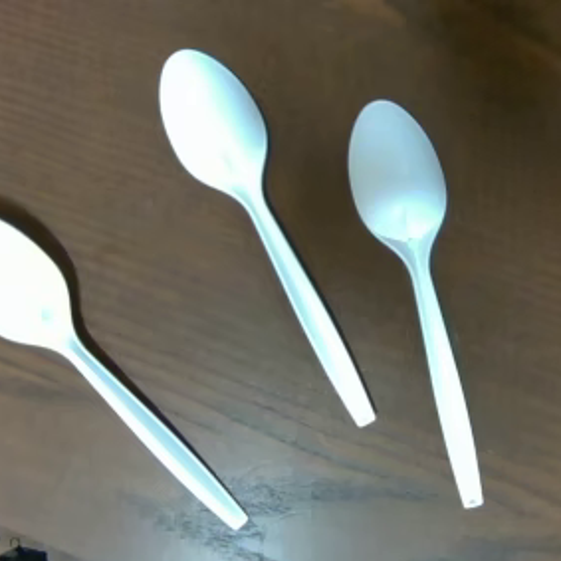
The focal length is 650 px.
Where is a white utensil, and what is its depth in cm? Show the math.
Pixel: (217, 135)
Opposite edges: (173, 54), (368, 395)
Span in the image = √((368 - 173)² + (395 - 54)²) = 393 px
Real span ≈ 15.8 cm
Distance = focal length × real span / span in the image = 650 × 15.8 / 393 = 26.1 cm
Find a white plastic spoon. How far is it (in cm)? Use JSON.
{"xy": [0, 274], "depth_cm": 25.6}
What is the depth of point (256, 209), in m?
0.259
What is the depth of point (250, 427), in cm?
26.5
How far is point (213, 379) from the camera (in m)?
0.264
